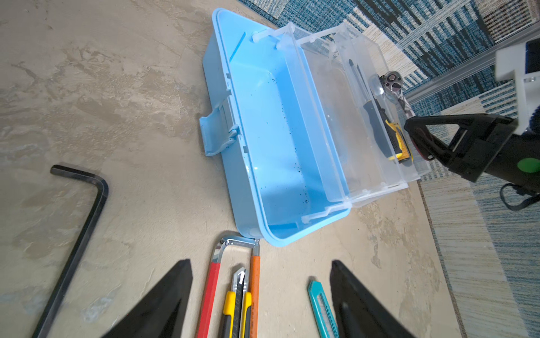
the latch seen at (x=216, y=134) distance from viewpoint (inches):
9.0
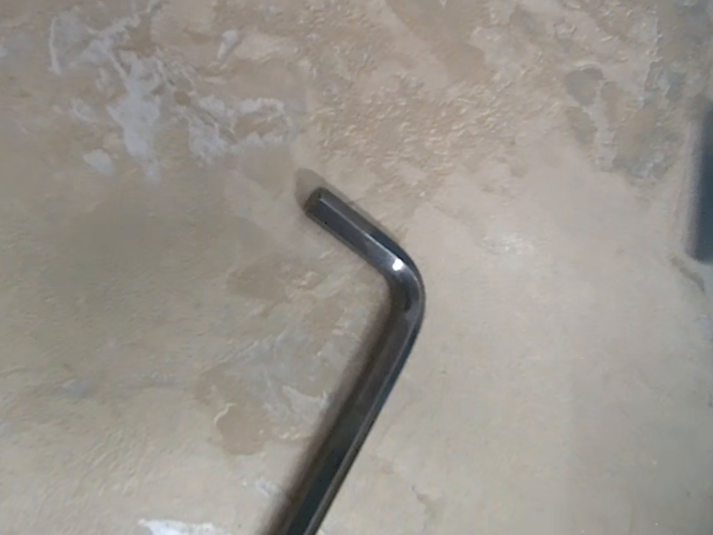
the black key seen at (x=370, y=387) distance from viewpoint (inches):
6.5
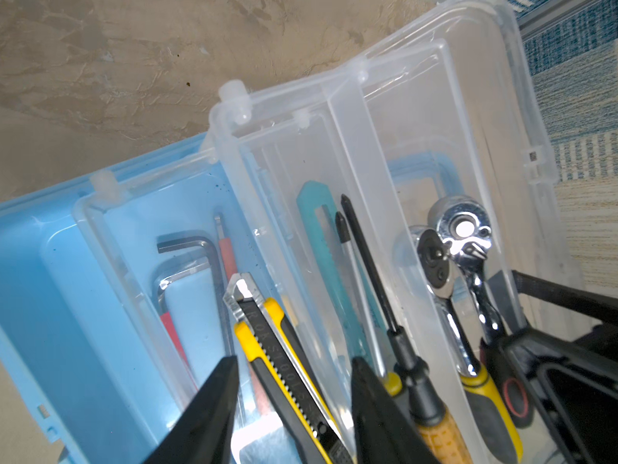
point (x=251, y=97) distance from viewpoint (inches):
3.3
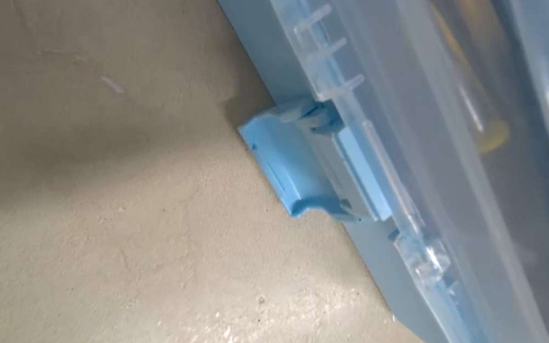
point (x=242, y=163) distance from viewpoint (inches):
6.8
